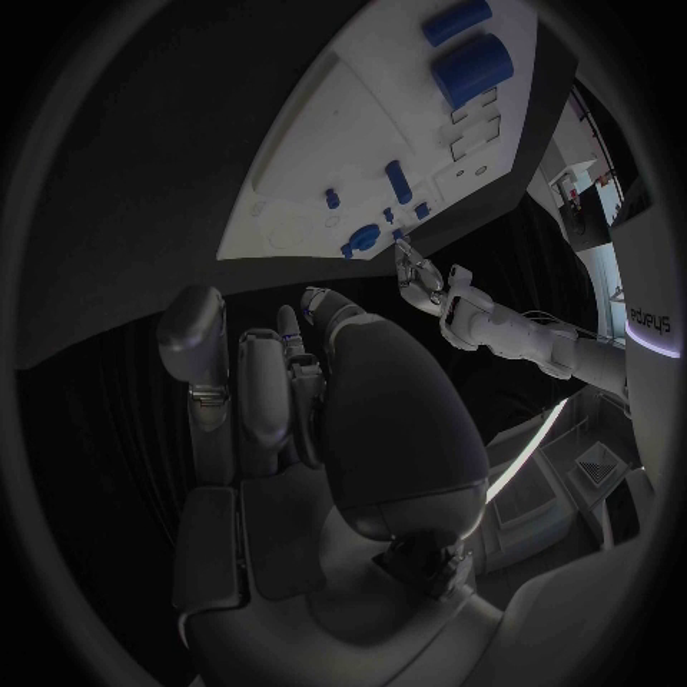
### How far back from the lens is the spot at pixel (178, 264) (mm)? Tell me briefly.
Roughly 176 millimetres from the viewpoint.

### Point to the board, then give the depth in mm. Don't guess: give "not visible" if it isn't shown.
(308, 159), 125 millimetres

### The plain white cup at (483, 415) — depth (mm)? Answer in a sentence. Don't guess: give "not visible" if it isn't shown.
not visible

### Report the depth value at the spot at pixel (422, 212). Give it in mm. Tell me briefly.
Looks like 290 millimetres.

